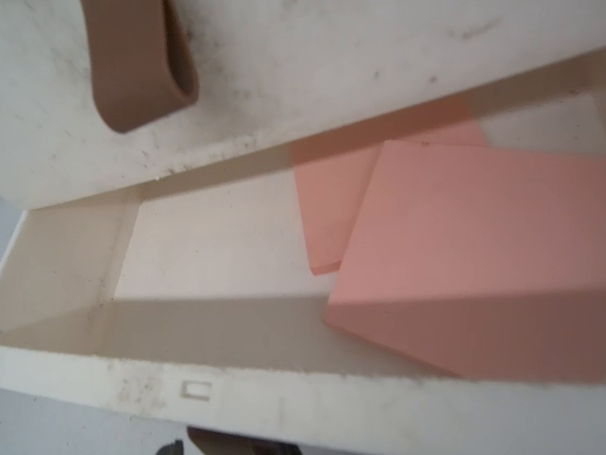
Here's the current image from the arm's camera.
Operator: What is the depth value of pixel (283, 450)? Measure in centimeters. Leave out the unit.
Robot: 8
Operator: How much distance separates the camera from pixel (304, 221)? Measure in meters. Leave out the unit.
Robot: 0.16
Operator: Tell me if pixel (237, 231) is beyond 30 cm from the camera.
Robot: no
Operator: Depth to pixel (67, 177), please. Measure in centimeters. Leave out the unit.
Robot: 13
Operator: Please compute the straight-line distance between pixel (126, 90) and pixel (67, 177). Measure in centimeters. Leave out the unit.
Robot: 9
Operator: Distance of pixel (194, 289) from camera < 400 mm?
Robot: yes
